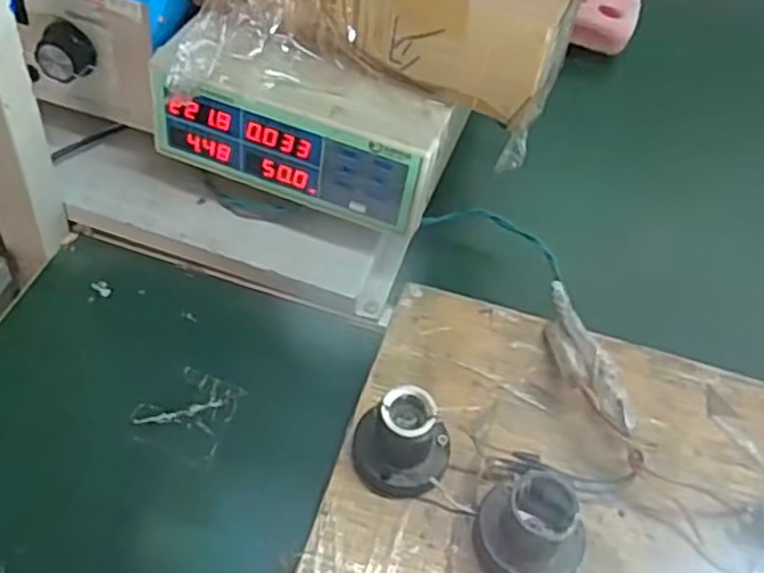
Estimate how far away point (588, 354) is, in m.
0.51
